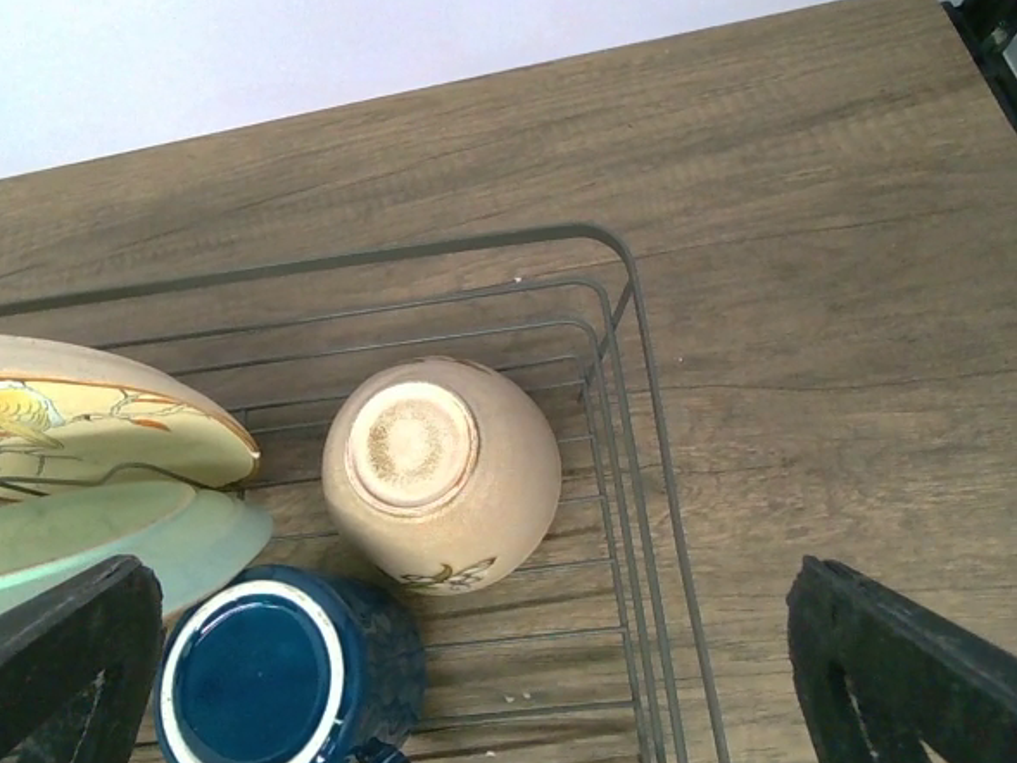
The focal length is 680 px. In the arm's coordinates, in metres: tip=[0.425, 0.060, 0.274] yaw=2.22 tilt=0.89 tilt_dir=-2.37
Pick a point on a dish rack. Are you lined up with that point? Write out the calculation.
Dish rack: at (575, 663)
Going straight down, the gripper lands at: (552, 652)
Error right in the picture ≈ 0.011 m
Error up in the picture ≈ -0.005 m
Picture right, in the arm's axes = (cos(yaw), sin(yaw)) = (cos(2.22), sin(2.22)) = (-0.605, 0.797)
Picture up, in the arm's axes = (-sin(yaw), cos(yaw)) = (-0.797, -0.605)
Move = error right × picture right + error up × picture up = 0.011 × (-0.605, 0.797) + (-0.005) × (-0.797, -0.605) = (-0.003, 0.012) m
New position = tip + move = (0.425, 0.060) + (-0.003, 0.012) = (0.422, 0.072) m
Length of the move = √((-0.003)² + 0.012²) = 0.012 m
Lined up (within 0.02 m)? 0.012 < 0.02, so yes
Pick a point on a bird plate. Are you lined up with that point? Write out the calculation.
Bird plate: at (23, 418)
Going straight down, the gripper lands at: (552, 652)
Error right in the picture ≈ -0.223 m
Error up in the picture ≈ 0.091 m
Picture right, in the arm's axes = (cos(yaw), sin(yaw)) = (cos(2.22), sin(2.22)) = (-0.605, 0.797)
Picture up, in the arm's axes = (-sin(yaw), cos(yaw)) = (-0.797, -0.605)
Move = error right × picture right + error up × picture up = -0.223 × (-0.605, 0.797) + 0.091 × (-0.797, -0.605) = (0.062, -0.233) m
New position = tip + move = (0.425, 0.060) + (0.062, -0.233) = (0.487, -0.173) m
Length of the move = √(0.062² + (-0.233)²) = 0.241 m
Lined up (within 0.02 m)? 0.241 ≥ 0.02, so no
